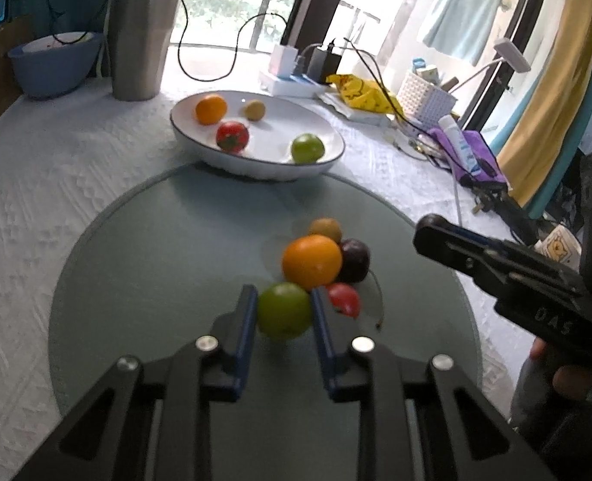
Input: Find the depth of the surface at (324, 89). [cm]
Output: about 42.2 centimeters
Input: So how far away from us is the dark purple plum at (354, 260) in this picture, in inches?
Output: about 6.5 inches
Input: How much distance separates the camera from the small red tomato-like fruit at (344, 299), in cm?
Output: about 13.8 centimeters
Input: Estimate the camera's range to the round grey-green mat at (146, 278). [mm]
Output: about 133 millimeters
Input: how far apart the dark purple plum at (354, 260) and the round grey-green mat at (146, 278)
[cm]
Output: about 12.7 centimeters
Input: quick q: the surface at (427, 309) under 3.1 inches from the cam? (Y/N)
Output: N
